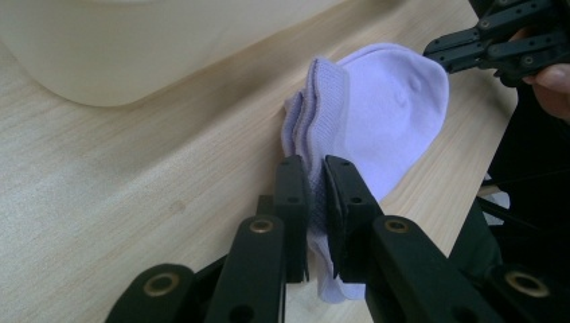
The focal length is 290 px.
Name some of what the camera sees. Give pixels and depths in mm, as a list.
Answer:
- ribbed fabric (383, 115): 192 mm

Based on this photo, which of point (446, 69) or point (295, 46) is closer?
point (295, 46)

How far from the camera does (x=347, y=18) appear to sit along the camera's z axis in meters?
0.216

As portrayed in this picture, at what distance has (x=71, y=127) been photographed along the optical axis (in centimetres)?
11.3

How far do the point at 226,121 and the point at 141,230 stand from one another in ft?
0.208

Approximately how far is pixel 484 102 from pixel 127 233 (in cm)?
34.9

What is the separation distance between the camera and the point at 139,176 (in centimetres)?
12.2

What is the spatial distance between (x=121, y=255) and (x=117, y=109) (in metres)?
0.060

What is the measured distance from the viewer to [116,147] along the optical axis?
12.0 cm

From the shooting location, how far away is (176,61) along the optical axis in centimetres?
11.2

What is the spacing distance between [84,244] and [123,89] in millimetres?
60

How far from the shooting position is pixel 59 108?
0.368 feet

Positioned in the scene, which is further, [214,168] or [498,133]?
[498,133]

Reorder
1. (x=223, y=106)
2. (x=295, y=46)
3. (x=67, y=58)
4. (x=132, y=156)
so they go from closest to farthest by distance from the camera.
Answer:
(x=67, y=58) < (x=132, y=156) < (x=223, y=106) < (x=295, y=46)

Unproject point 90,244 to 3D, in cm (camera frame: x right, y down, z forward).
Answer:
(-7.3, 3.1, 10.9)

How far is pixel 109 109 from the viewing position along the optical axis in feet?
0.398

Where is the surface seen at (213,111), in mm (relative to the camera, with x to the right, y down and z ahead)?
(-36, -25, 145)

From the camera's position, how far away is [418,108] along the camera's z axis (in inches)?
7.94
